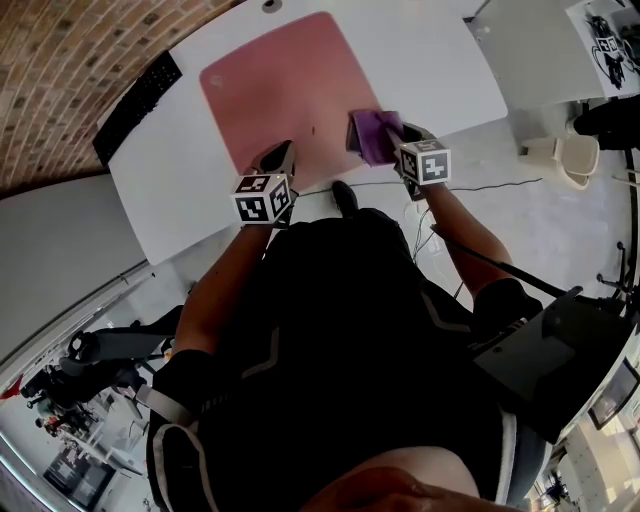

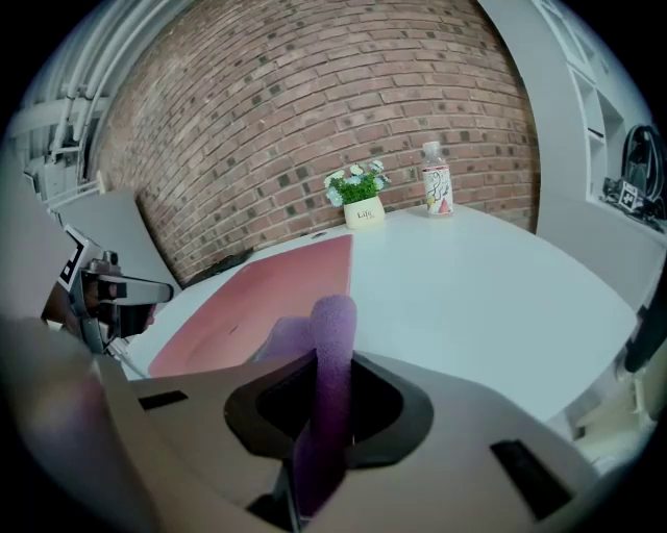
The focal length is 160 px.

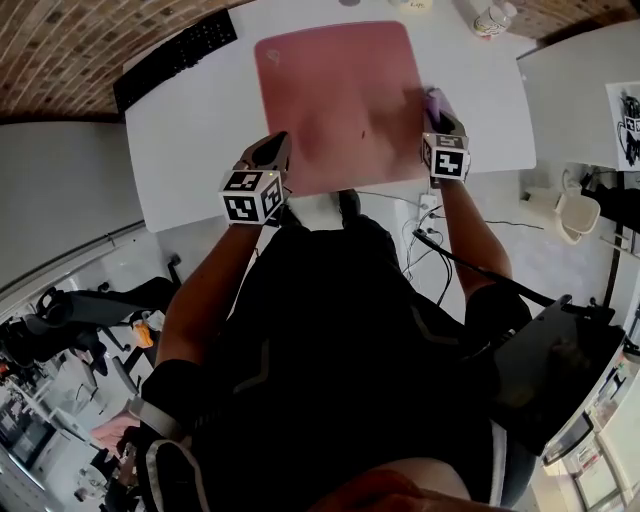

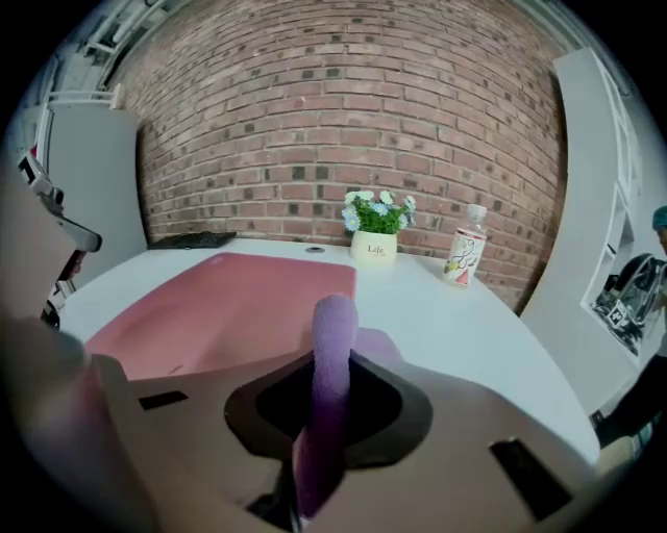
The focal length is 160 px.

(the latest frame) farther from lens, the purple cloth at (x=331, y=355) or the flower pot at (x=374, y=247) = The flower pot
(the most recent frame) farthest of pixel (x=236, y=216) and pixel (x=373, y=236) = Pixel (x=236, y=216)
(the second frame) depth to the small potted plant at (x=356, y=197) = 42.9 cm
